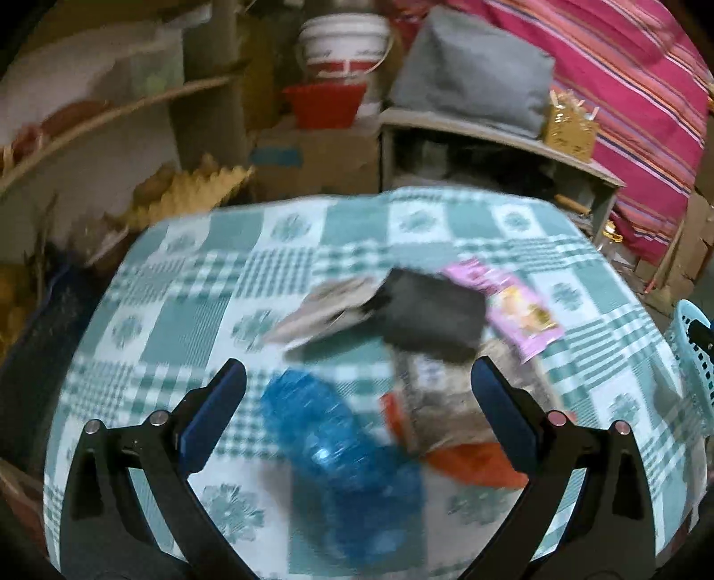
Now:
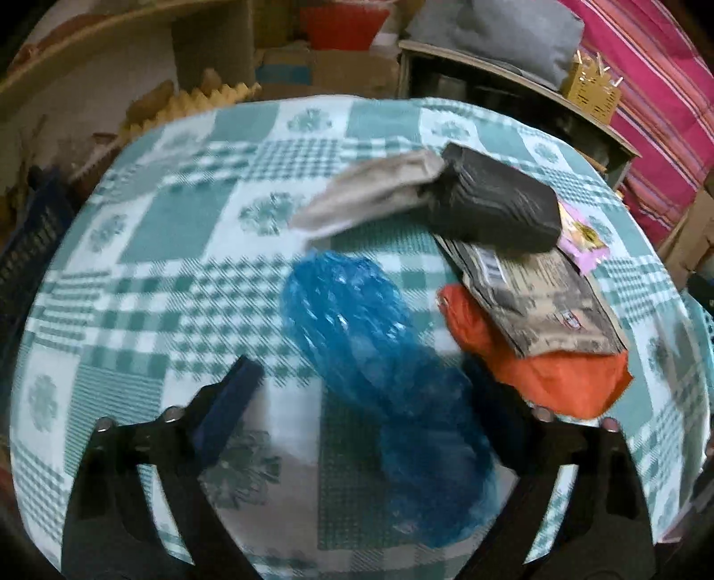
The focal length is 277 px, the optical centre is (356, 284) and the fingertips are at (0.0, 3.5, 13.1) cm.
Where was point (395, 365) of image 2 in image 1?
[336, 457]
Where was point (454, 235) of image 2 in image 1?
[401, 343]
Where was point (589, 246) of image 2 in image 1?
[539, 329]
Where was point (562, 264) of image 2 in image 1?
[505, 356]
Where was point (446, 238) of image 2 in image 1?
[396, 346]
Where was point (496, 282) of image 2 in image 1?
[429, 385]
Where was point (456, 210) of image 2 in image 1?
[395, 326]
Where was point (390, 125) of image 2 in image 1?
[361, 225]
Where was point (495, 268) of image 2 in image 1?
[434, 371]
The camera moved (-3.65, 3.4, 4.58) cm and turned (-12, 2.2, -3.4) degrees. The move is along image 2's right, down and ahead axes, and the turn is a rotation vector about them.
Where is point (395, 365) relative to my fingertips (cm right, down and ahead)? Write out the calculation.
Match in image 1: (336, 457)
Lens distortion: too large to triangulate
Estimated depth ≈ 9.5 cm
Right of the camera = (x − centre x) × depth / focal length = (395 − 356) × 9.5 / 277 = 1.3 cm
Down from the camera = (y − centre y) × depth / focal length = (365 − 284) × 9.5 / 277 = 2.8 cm
From the fingertips = (right, down, depth) − fingertips = (1.3, 2.8, 9.5) − (0.0, 3.5, 13.1) = (1.3, -0.7, -3.6) cm
Would closing now pinch that exact spot? maybe
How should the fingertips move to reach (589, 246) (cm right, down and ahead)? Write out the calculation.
Match in image 1: (539, 329)
Lens distortion: too large to triangulate
Estimated depth ≈ 16.4 cm
Right of the camera ≈ 19.0 cm
Down from the camera ≈ -3.1 cm
From the fingertips = (right, down, depth) − fingertips = (19.0, -3.1, 16.4) − (0.0, 3.5, 13.1) = (19.0, -6.6, 3.3) cm
Would closing now pinch that exact spot? no
